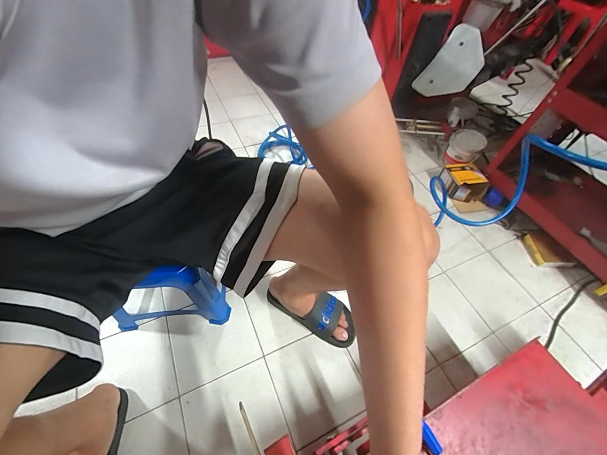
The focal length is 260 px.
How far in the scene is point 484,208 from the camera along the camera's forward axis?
98.4 centimetres

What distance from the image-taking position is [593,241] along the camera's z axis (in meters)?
0.79

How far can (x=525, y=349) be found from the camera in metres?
0.52

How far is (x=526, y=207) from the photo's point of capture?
91.1 cm

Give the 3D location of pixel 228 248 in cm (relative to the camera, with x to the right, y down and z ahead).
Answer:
(-11.1, 3.1, 38.7)

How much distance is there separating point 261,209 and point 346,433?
416mm

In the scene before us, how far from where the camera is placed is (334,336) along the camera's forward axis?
26.36 inches

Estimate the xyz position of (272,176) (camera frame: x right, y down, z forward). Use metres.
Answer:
(-0.043, -0.071, 0.362)

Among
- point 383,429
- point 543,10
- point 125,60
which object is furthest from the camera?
point 543,10

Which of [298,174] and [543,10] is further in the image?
[543,10]

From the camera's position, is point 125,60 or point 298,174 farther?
point 298,174

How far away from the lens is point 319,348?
2.194 ft

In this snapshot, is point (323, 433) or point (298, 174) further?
point (323, 433)

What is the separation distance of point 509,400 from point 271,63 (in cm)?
64.2

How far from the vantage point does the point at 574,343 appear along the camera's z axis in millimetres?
690

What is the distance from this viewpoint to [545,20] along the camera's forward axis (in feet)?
3.69

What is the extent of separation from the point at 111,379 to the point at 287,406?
404 mm

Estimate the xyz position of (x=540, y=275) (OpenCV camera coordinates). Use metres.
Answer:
(0.736, 0.150, 0.819)

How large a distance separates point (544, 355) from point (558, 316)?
13.03 inches

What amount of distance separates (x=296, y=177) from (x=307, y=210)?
0.157 ft

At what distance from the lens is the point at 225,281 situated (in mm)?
437

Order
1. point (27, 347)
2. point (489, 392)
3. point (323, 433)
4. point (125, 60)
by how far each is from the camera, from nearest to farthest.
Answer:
point (125, 60), point (27, 347), point (489, 392), point (323, 433)

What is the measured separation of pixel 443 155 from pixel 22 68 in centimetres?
118.7
